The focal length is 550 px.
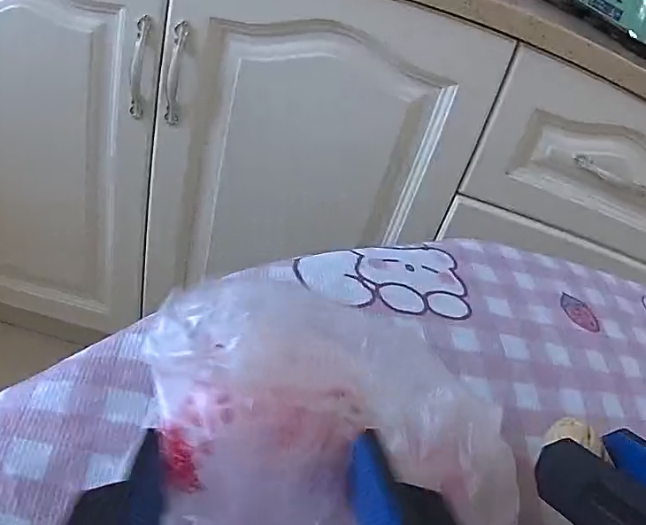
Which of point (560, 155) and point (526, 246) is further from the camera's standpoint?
point (526, 246)

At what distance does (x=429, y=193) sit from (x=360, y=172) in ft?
0.317

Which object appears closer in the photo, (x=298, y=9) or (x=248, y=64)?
(x=298, y=9)

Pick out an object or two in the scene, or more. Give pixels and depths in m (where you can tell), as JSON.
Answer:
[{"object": "crumpled clear plastic bag", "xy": [258, 404]}, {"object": "table", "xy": [567, 351], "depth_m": 0.230}]

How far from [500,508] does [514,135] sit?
604 mm

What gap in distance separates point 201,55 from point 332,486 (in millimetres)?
613

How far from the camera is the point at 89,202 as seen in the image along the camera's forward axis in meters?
0.771

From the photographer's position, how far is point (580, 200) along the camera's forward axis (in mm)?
699

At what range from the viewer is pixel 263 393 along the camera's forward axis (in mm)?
112

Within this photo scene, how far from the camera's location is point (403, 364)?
0.138 m

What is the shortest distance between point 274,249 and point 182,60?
304 millimetres

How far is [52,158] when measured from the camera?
2.384 ft

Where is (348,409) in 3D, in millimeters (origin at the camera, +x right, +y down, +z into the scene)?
(6, 32, 118)

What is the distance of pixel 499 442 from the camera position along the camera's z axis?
137mm

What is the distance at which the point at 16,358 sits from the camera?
0.928 m

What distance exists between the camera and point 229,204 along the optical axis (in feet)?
2.491

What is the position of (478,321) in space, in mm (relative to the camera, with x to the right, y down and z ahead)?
(67, 24, 229)

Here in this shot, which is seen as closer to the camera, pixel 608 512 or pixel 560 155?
pixel 608 512
